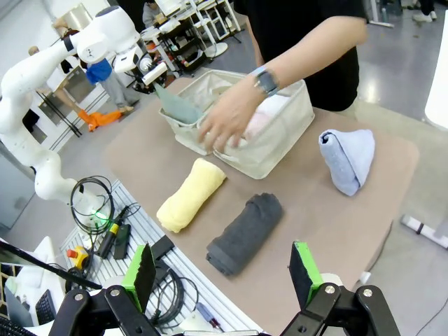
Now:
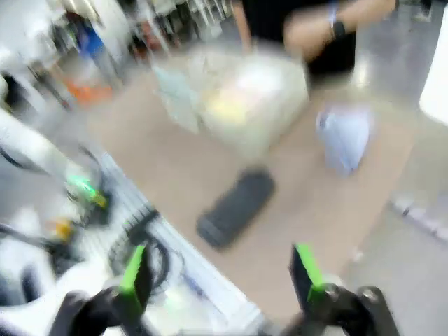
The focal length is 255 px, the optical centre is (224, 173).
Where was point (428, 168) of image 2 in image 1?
[440, 183]
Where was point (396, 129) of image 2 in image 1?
[401, 146]
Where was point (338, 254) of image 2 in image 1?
[347, 274]
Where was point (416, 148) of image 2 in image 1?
[427, 164]
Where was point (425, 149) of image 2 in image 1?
[436, 164]
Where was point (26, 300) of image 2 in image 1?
[39, 323]
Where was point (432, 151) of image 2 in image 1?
[443, 166]
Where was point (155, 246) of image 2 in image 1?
[167, 272]
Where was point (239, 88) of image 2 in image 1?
hidden
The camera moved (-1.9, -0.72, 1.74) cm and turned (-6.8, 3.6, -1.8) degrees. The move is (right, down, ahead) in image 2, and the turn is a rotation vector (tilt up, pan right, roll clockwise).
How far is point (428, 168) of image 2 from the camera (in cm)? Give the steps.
In image 1: (440, 183)
Lens distortion: too large to triangulate
Depth ≈ 128.7 cm
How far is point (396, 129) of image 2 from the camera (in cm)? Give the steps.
In image 1: (401, 146)
Lens distortion: too large to triangulate
Depth ≈ 56.3 cm
